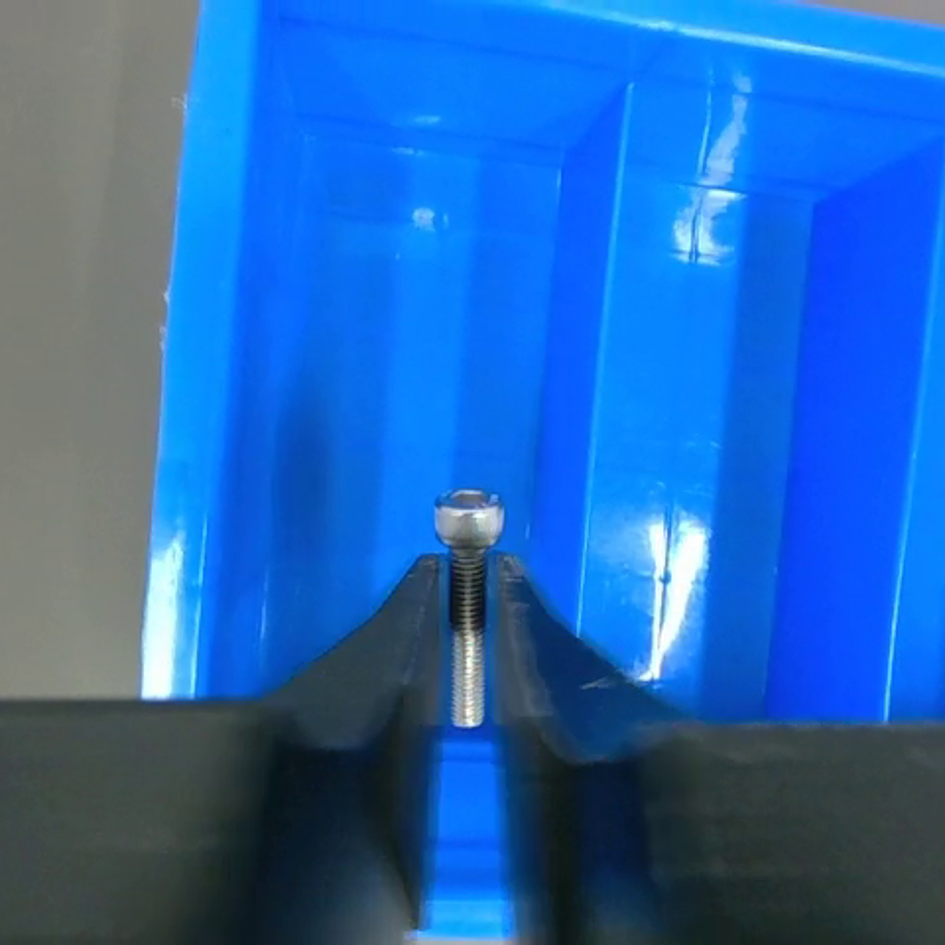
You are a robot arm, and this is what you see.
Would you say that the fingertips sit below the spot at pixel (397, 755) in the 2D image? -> no
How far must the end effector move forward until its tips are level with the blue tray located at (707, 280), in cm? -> 11.9 centimeters
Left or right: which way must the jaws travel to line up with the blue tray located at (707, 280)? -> right
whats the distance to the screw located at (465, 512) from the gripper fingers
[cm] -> 1.9 centimeters
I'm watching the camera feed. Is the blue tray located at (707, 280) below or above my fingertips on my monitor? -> above
